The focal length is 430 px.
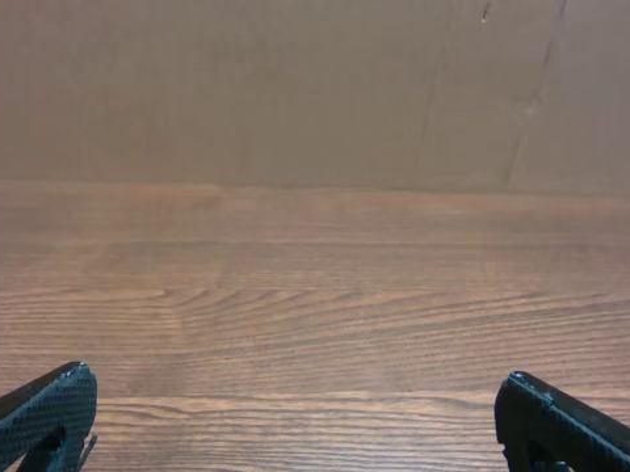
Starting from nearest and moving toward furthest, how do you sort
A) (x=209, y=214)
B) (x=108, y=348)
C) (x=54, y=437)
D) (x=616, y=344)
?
(x=54, y=437), (x=108, y=348), (x=616, y=344), (x=209, y=214)

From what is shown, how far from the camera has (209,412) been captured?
0.929 feet

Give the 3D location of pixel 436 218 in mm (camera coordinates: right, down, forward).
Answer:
(159, -23, 567)

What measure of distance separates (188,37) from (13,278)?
32.9 centimetres

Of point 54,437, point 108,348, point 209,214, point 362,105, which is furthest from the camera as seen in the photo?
point 362,105

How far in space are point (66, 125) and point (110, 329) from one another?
34.1 centimetres

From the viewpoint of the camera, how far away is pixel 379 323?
1.234ft

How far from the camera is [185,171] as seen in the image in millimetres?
597

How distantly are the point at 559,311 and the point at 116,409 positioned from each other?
0.391 metres

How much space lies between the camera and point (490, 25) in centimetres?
53.4

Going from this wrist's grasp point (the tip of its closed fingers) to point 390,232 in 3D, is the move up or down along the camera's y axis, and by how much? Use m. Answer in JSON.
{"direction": "up", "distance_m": 0.038}

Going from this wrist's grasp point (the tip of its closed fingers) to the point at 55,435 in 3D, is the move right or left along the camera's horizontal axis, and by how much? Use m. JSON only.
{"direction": "left", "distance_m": 0.045}

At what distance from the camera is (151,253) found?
1.457 ft

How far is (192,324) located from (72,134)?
36.1 centimetres

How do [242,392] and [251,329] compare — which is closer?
[242,392]

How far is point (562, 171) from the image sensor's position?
65.8 cm

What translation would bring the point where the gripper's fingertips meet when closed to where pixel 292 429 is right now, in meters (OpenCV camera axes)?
(-0.011, 0.093, 0.183)

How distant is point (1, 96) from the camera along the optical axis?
51.7 centimetres

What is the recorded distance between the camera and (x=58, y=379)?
0.080 meters

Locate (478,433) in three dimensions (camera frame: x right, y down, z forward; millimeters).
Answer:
(109, 132, 286)

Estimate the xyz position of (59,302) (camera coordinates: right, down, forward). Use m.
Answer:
(-0.224, 0.058, 0.364)

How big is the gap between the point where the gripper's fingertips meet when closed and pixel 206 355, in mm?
251

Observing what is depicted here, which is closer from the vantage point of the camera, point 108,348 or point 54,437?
point 54,437

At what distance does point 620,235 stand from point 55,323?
65.4 centimetres

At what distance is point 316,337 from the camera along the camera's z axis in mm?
355

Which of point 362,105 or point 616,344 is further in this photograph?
point 362,105

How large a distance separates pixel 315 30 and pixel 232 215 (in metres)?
0.246
